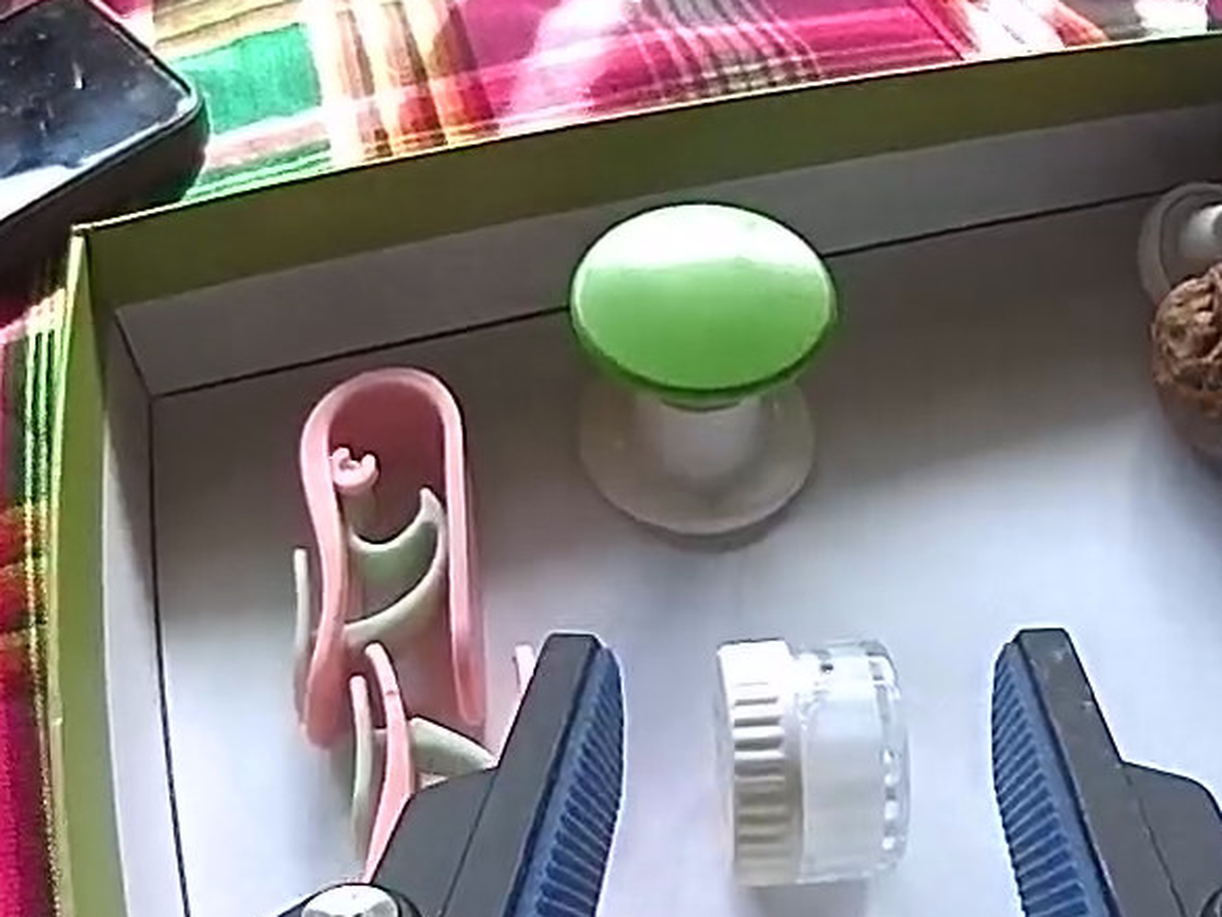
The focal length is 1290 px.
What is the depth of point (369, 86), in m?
0.24
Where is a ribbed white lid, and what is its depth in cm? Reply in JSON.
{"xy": [815, 763], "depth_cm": 12.5}
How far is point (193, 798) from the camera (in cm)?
13.9
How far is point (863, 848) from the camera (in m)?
0.13
